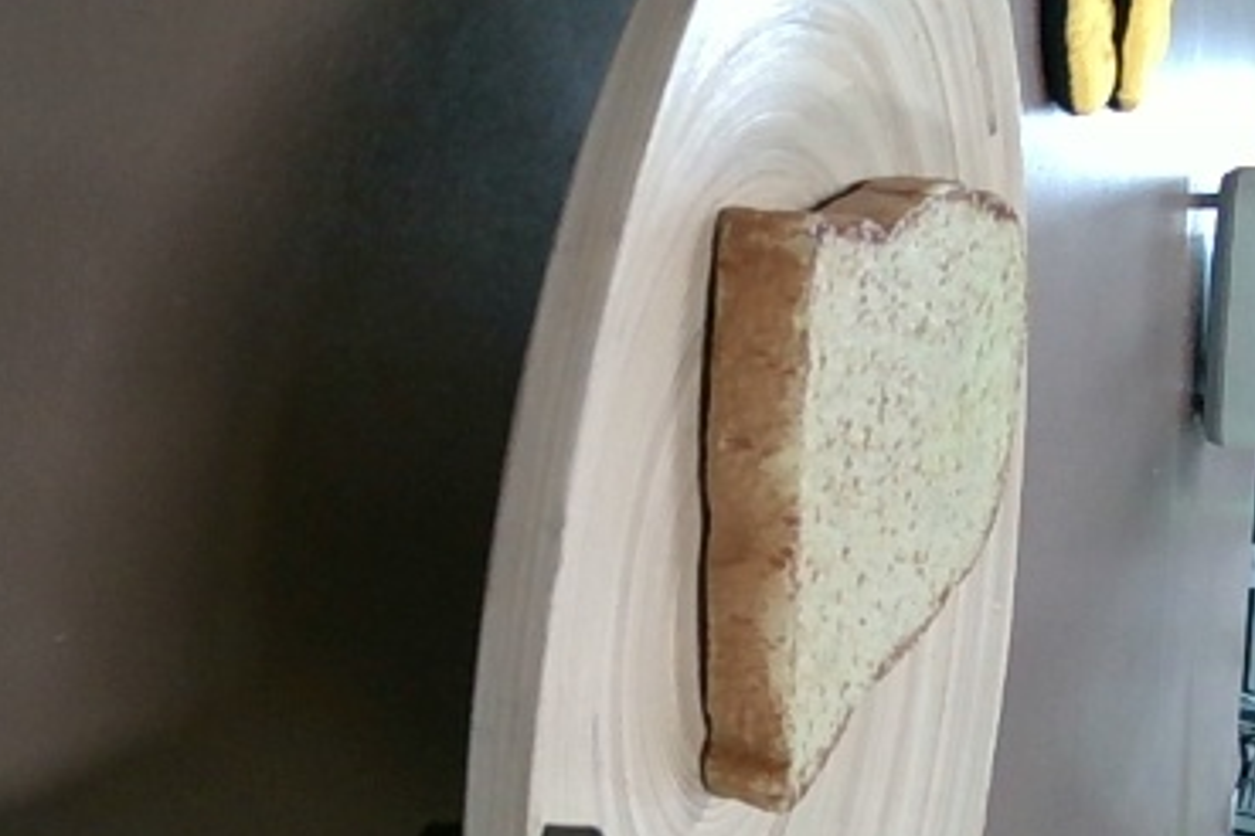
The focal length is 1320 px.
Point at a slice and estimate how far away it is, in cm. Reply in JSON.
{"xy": [868, 307], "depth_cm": 25.4}
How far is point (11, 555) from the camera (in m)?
0.171
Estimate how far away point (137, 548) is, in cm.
18.7
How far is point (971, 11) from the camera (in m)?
0.291
